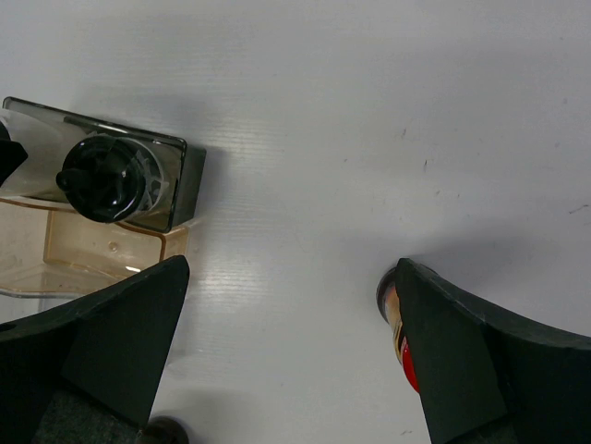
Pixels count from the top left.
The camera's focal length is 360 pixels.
Depth to the spot at pixel column 6, row 195, please. In mm, please. Leave out the unit.
260
How far is the spot at pixel column 250, row 303 from me, looking through this camera (mm)? Leave out the unit.
375
Please tell me the depth of the spot at pixel column 293, row 151 as seen from the camera. In mm, please. Leave out the unit.
353
In this picture, how far from the camera is the spot at pixel column 553, row 77 (mm)? Leave out the unit.
328
Is the spot at pixel column 475, row 335 in front of the spot at pixel column 69, row 222, as seen from the camera?
Yes.
Is it more than 700 millimetres from the camera to the spot at pixel column 219, row 333?
No.
Can you measure the spot at pixel column 293, row 151 to the spot at pixel column 6, row 195 (mm)? Leave out the unit.
231
